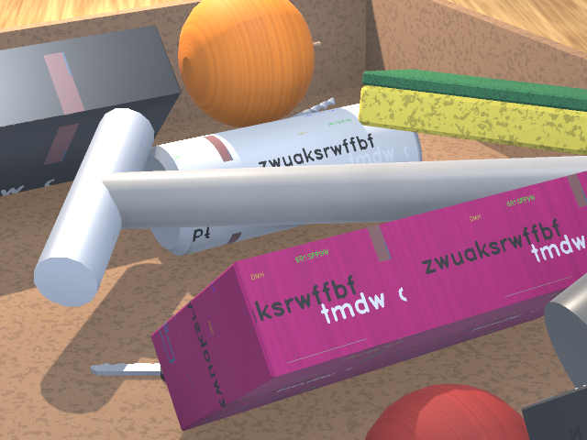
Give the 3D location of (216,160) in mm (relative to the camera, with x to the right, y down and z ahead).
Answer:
(-35, -27, 599)

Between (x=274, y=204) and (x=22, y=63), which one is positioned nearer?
(x=274, y=204)

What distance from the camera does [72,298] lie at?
53.5 cm

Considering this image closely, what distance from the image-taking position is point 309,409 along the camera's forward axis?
1.628ft

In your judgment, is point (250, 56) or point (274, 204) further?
point (250, 56)

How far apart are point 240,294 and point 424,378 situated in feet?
0.439

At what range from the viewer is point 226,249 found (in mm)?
624

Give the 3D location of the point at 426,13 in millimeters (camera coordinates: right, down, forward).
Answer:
(79, -122, 767)

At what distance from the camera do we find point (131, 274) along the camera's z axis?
602mm

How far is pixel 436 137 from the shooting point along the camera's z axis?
75.6 cm

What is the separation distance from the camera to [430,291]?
431 millimetres

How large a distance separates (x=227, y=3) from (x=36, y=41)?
0.499ft

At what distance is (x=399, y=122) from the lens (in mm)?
580

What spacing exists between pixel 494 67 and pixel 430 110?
0.524ft

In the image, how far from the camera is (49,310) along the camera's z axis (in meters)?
0.571

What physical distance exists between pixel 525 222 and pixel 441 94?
5.19 inches
